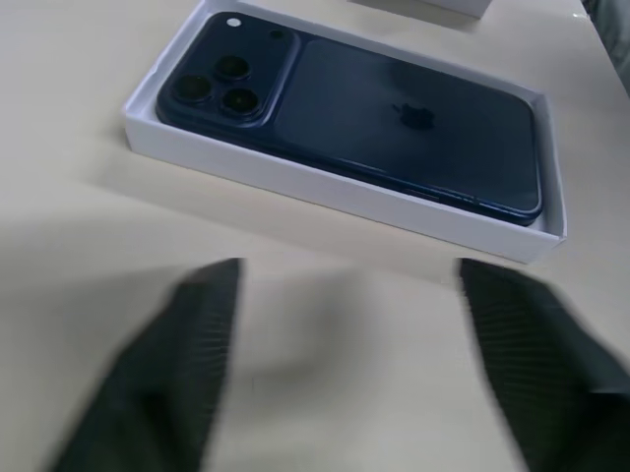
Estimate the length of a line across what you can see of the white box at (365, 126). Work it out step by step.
Physical span: about 16.5 cm
Edge pixels: (152, 66), (560, 182)
Span in the image = sqrt((560 - 152)^2 + (182 - 66)^2) = 424 px
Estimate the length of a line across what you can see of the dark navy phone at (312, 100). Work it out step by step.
Physical span: about 14.8 cm
Edge pixels: (180, 62), (537, 166)
Span in the image = sqrt((537 - 180)^2 + (166 - 62)^2) = 372 px
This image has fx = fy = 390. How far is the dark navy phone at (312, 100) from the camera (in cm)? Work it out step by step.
Distance from the camera = focal length * physical span / span in the image = 390 * 14.8 / 372 = 15.5 cm
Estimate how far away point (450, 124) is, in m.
0.160
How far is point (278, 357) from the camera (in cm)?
11.3
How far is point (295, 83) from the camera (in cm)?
15.5
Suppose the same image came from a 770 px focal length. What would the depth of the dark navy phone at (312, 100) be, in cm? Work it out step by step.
Distance from the camera = focal length * physical span / span in the image = 770 * 14.8 / 372 = 30.6 cm
